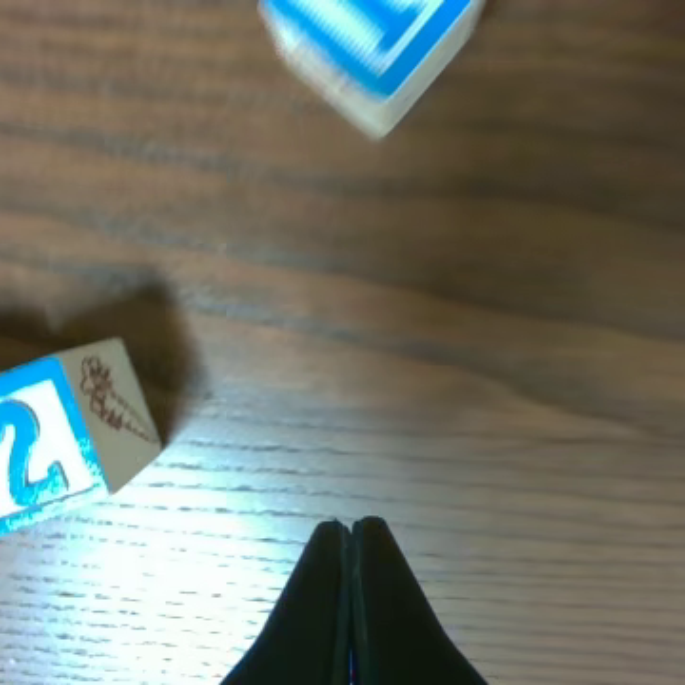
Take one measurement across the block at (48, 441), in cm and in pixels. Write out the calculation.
True span ≈ 2.9 cm
Opposite edges: (21, 368), (73, 507)
Span in pixels = √((73 - 21)² + (507 - 368)²) = 148 px
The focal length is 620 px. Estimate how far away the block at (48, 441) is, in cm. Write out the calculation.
Distance = focal length × true span / span in pixels = 620 × 2.9 / 148 = 12.1 cm
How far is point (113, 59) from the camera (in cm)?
13.9
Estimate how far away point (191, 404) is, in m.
0.147
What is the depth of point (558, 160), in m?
0.136
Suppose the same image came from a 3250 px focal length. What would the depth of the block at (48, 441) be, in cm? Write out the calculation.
Distance = focal length × true span / span in pixels = 3250 × 2.9 / 148 = 63.7 cm
